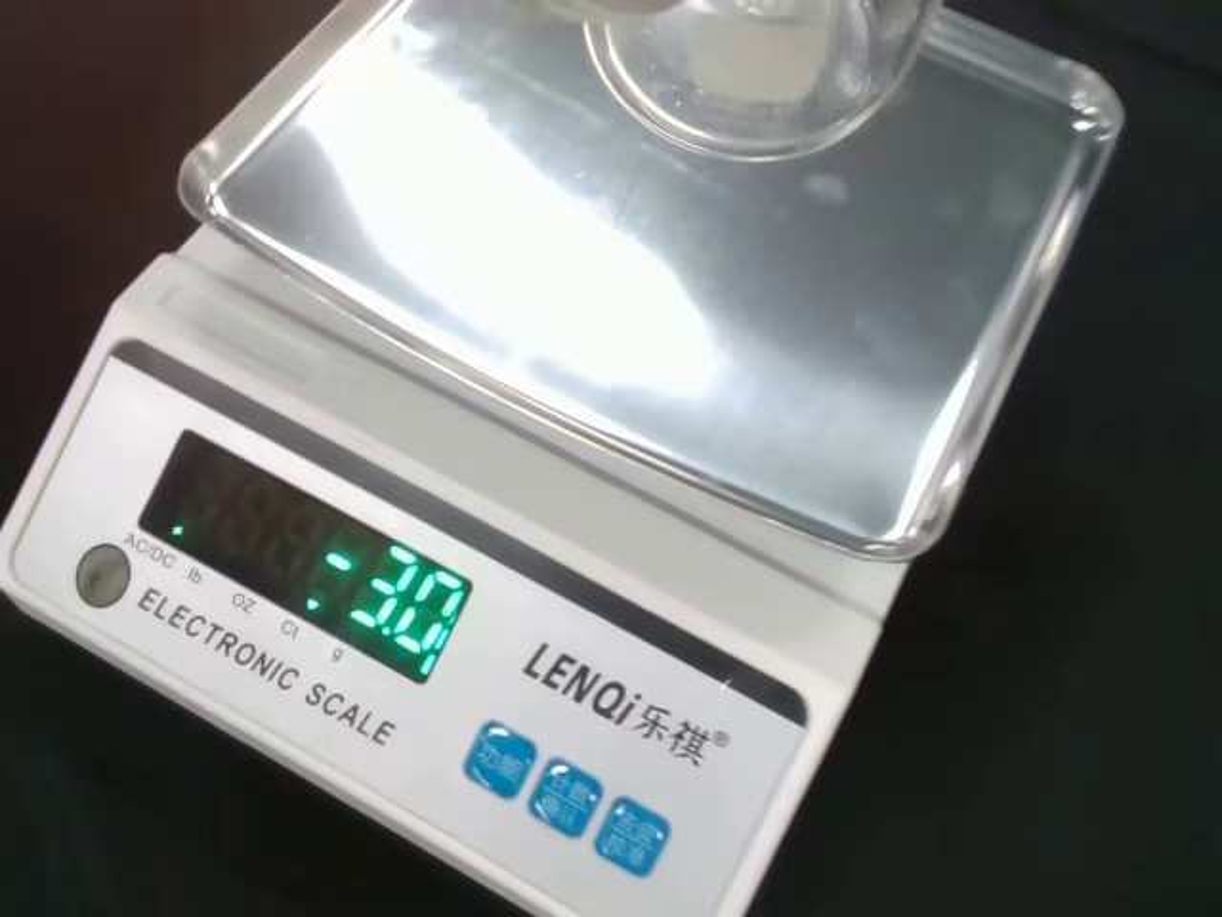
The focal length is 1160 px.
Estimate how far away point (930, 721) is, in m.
0.30
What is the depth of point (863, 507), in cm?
24.5
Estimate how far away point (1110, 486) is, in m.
0.34
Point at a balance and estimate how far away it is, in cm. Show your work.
Position in the image: (506, 472)
Opposite edges: (186, 168), (922, 549)
Size in the image = √((922 − 186)² + (549 − 168)²) = 829 px
Physical size ≈ 18.1 cm
Depth = focal length × physical size / size in the image = 1160 × 18.1 / 829 = 25.3 cm
